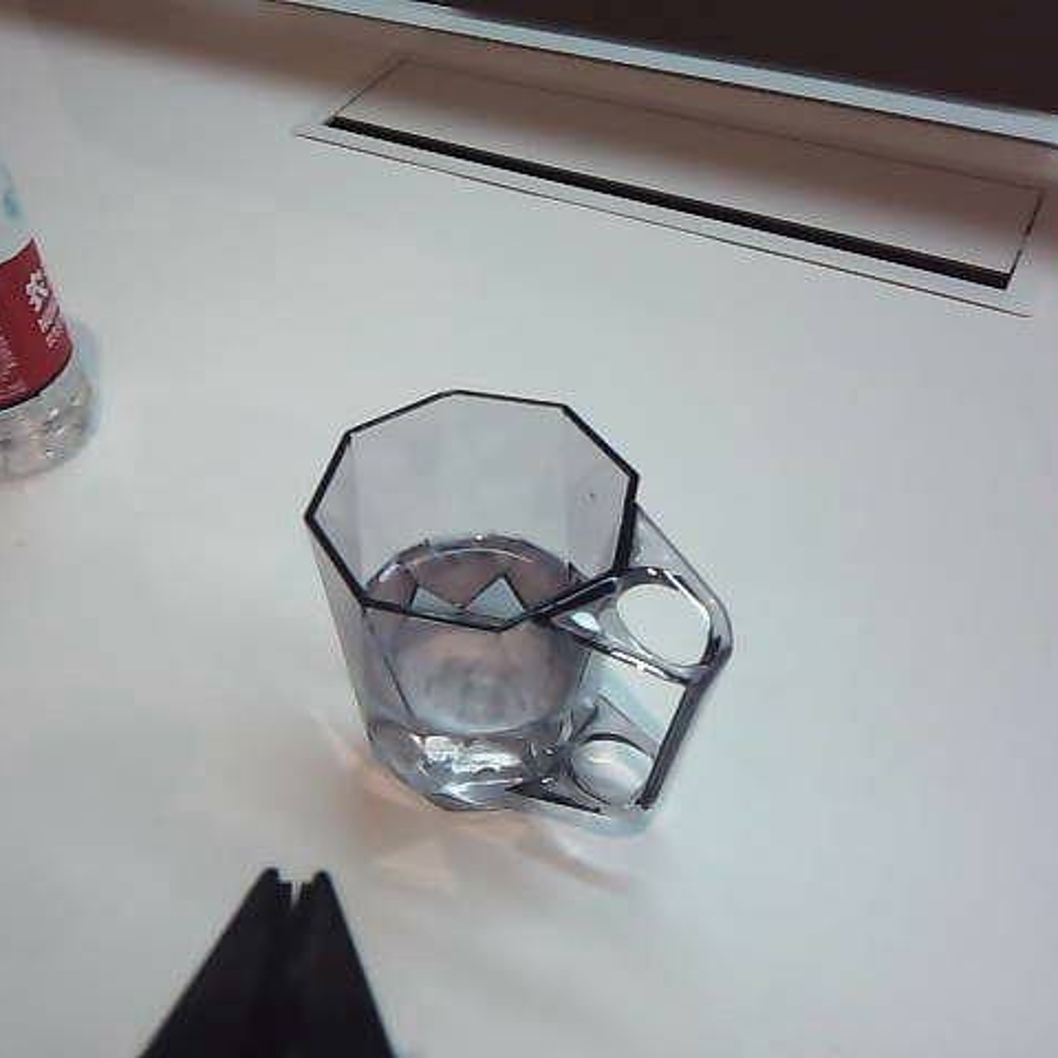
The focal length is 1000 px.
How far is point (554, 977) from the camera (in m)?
0.266
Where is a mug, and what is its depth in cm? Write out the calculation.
Location: (481, 534)
Edge pixels: (465, 390), (585, 810)
Size in the image = √((585 - 465)² + (810 - 390)²) = 437 px
Physical size ≈ 12.6 cm
Distance = focal length · physical size / size in the image = 1000 · 12.6 / 437 = 28.8 cm
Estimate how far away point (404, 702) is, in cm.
25.2
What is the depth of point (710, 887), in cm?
27.9
